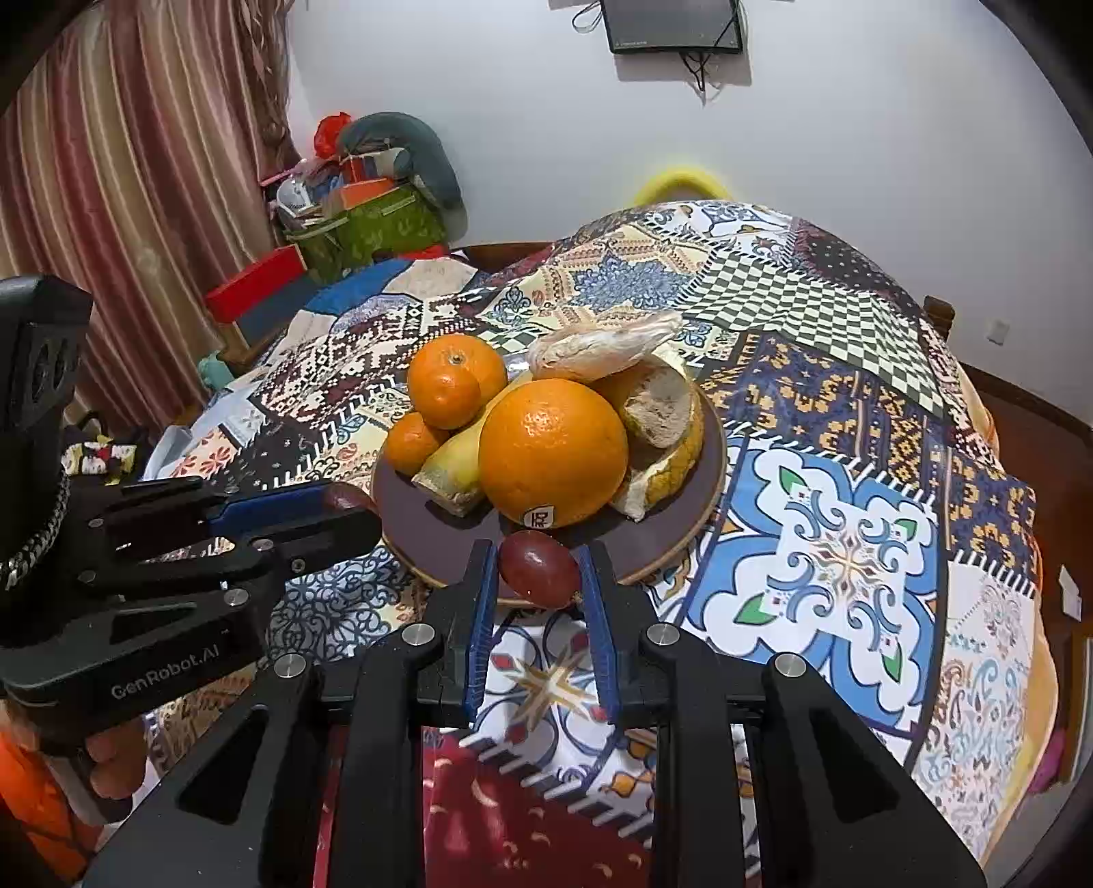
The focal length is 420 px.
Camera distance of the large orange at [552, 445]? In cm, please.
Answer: about 16.2 centimeters
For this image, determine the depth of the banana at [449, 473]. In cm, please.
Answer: about 19.7 centimeters
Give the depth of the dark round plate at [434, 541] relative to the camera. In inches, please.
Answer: about 7.8 inches
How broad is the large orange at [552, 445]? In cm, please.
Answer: about 6.2 centimeters
